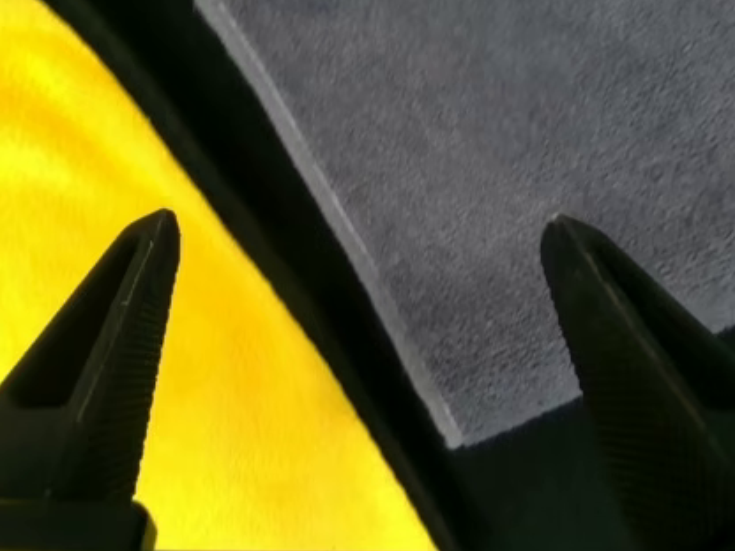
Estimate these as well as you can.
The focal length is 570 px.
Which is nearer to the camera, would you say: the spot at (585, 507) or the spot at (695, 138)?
the spot at (695, 138)
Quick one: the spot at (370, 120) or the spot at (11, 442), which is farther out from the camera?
the spot at (370, 120)
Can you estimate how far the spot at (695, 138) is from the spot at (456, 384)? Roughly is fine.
~92 millimetres
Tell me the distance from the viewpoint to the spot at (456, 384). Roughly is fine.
~174 millimetres
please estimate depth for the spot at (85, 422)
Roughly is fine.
~73 millimetres
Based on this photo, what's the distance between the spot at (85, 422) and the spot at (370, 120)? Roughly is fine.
~109 millimetres
